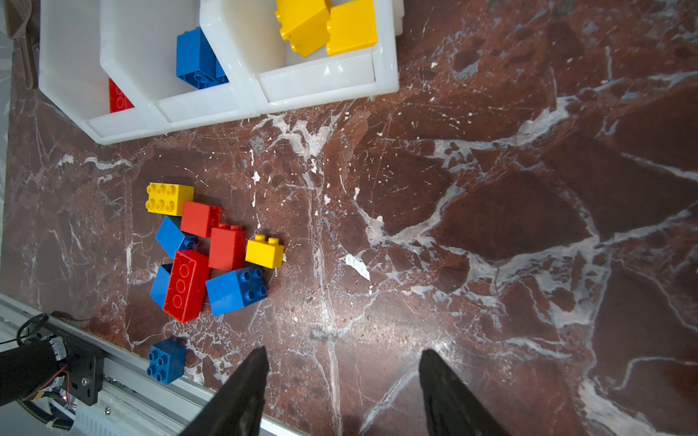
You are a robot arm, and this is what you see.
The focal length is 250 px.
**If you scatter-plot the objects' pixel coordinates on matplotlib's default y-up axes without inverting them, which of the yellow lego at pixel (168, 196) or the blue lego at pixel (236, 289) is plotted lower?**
the yellow lego

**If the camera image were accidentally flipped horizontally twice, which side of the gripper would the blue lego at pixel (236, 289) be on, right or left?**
left

